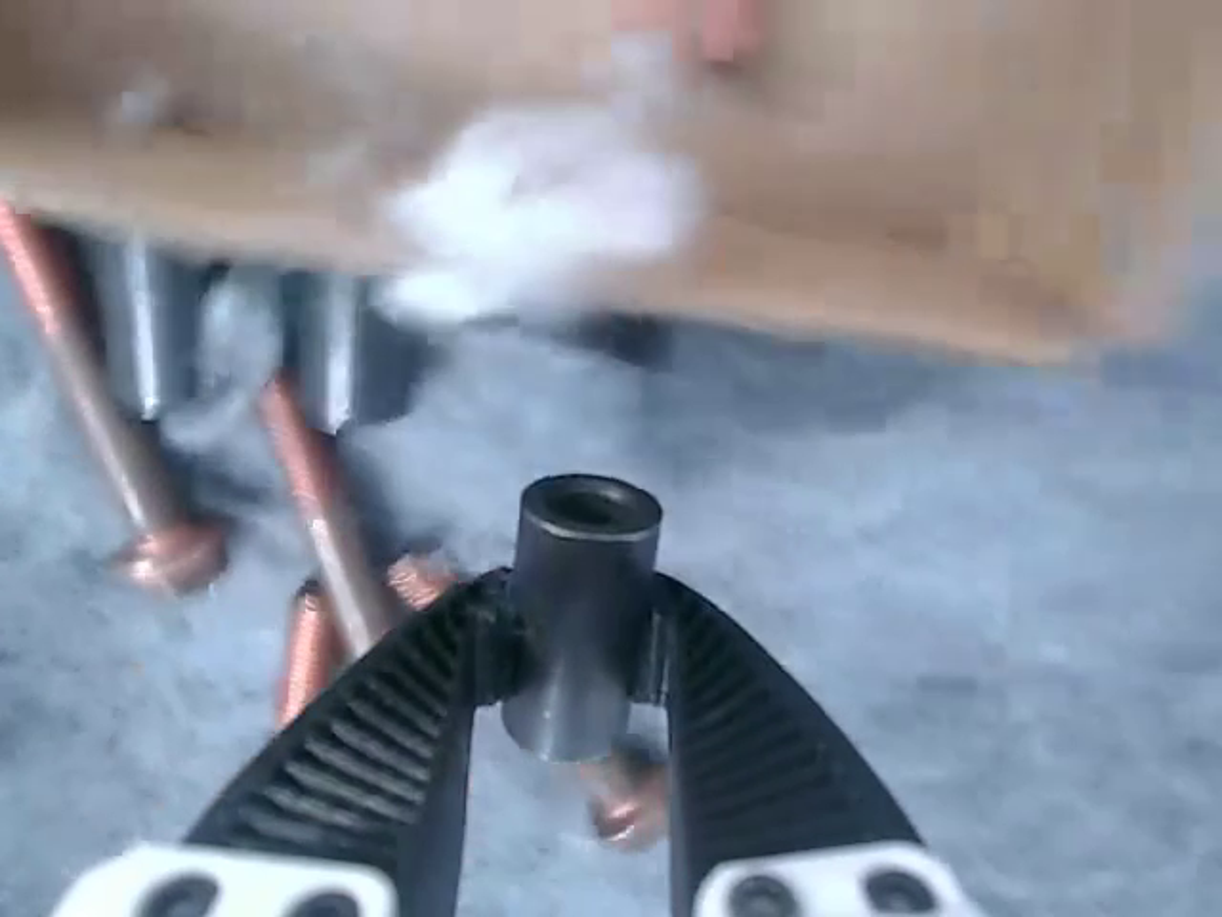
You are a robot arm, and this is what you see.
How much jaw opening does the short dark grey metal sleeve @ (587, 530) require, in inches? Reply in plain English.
A gripper closing on the short dark grey metal sleeve @ (587, 530) needs an opening of about 0.7 in.

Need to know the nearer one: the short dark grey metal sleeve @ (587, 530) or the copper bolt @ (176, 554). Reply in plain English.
Of the two, the short dark grey metal sleeve @ (587, 530) and the copper bolt @ (176, 554), the one nearest the camera is the short dark grey metal sleeve.

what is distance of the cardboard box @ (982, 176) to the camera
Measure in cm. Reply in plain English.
Relative to the camera, the cardboard box @ (982, 176) sits at a depth of 13.3 cm.

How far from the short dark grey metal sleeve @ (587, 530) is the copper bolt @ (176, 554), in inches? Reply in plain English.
The copper bolt @ (176, 554) and the short dark grey metal sleeve @ (587, 530) sit about 3.7 in from each other.

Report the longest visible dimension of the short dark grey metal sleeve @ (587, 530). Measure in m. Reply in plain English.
At its longest, the short dark grey metal sleeve @ (587, 530) measures roughly 0.040 m.

